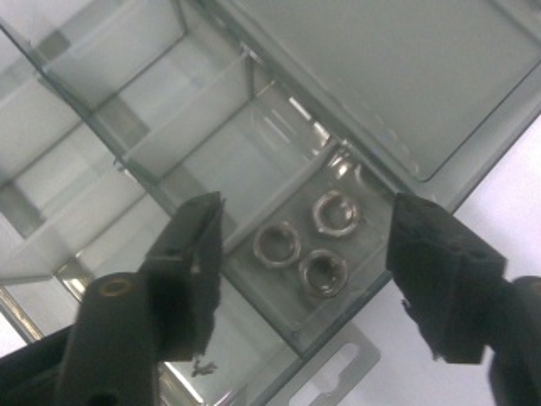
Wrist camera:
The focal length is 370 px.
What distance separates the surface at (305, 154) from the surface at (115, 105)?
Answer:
The distance separating the surface at (305, 154) and the surface at (115, 105) is roughly 9.6 cm.
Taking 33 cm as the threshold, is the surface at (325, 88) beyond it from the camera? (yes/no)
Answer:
no
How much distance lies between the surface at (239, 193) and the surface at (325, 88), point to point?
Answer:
As the crow flies, the surface at (239, 193) to the surface at (325, 88) is 6.7 cm.
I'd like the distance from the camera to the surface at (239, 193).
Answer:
In camera coordinates, the surface at (239, 193) has a depth of 17.3 cm.
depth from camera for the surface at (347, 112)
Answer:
Looking through the camera, the surface at (347, 112) is about 17.8 cm away.
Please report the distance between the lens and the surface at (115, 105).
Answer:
The depth of the surface at (115, 105) is 17.9 cm.
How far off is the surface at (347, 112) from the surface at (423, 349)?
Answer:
The Euclidean distance from the surface at (423, 349) to the surface at (347, 112) measures 11.5 cm.
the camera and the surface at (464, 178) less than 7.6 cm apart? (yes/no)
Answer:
no
